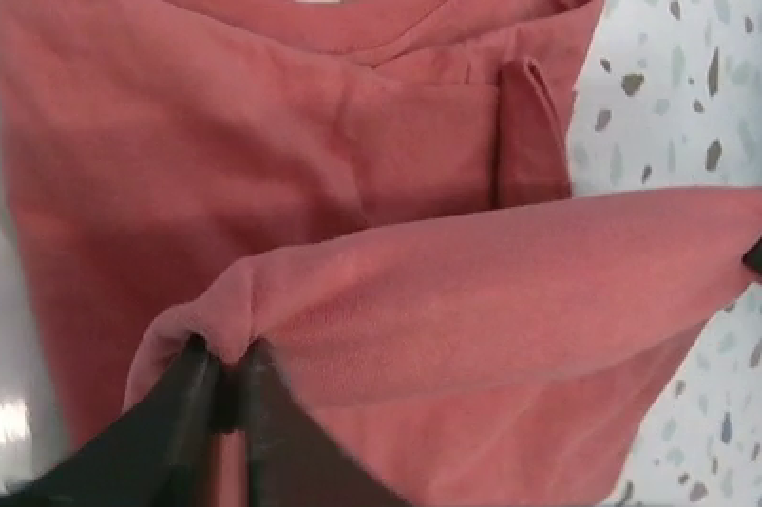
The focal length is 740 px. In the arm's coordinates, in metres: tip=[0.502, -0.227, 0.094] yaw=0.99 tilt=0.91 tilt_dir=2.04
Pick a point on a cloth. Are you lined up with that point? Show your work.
Cloth: pixel (236, 164)
Going straight down, the gripper lands at: (101, 294)
Offset right in the picture ≈ 0.043 m
Offset up in the picture ≈ 0.037 m
Picture right, in the arm's axes = (cos(yaw), sin(yaw)) = (cos(0.99), sin(0.99)) = (0.549, 0.836)
Picture up, in the arm's axes = (-sin(yaw), cos(yaw)) = (-0.836, 0.549)
Move = offset right · picture right + offset up · picture up = 0.043 · (0.549, 0.836) + 0.037 · (-0.836, 0.549) = (-0.007, 0.056) m
Target = tip + move = (0.502, -0.227) + (-0.007, 0.056) = (0.495, -0.171) m
Distance to move = √((-0.007)² + 0.056²) = 0.056 m
Lined up (within 0.02 m)? 0.056 ≥ 0.02, so no
